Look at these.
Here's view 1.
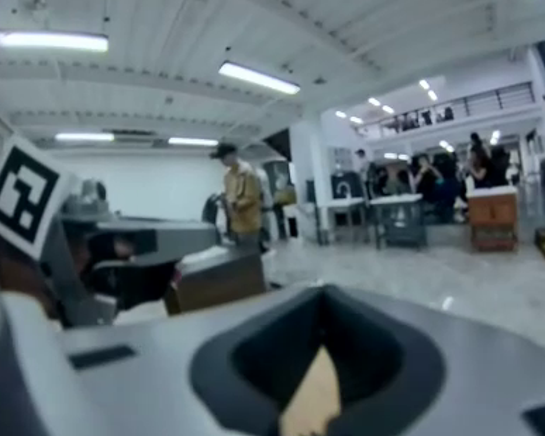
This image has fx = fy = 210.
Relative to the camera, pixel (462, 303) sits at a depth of 4.0 feet.
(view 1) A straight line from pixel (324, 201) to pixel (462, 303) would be 9.9 feet long.
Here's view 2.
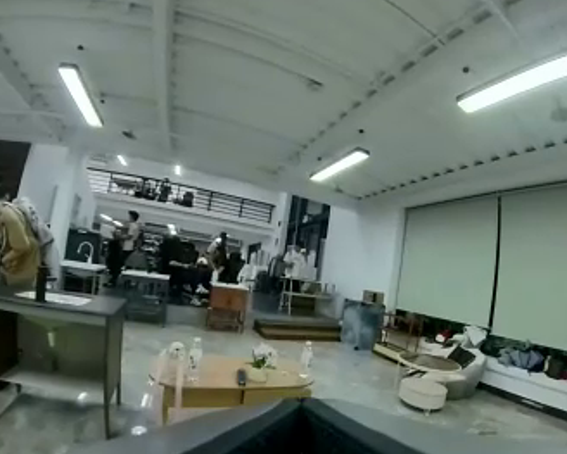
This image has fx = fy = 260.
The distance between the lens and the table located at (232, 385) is 3.9 feet.
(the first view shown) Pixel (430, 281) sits 5.6 feet from the camera.
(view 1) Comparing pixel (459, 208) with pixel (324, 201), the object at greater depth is pixel (324, 201).
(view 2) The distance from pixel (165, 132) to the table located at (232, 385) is 10.6 feet.
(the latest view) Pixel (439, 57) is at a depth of 5.5 feet.
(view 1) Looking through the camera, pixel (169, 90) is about 9.0 feet away.
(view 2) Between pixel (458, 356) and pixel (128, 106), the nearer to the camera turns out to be pixel (458, 356).
